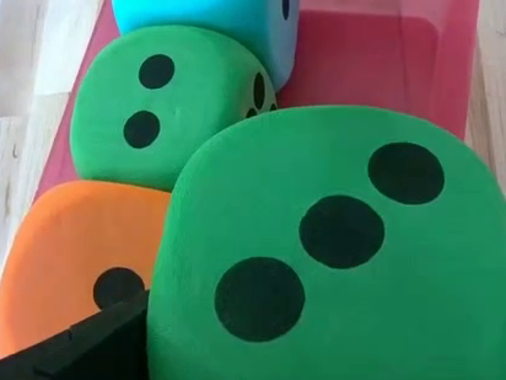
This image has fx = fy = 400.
Leave the leftmost of the two items and take the other. Which one gets taken, the bright green die at pixel 339,269 or the orange die at pixel 69,277?
=> The bright green die.
A curtain drawn sideways across the camera's view hides the bright green die at pixel 339,269 sooner than the orange die at pixel 69,277. Was it drawn from the left or right?
=> Right.
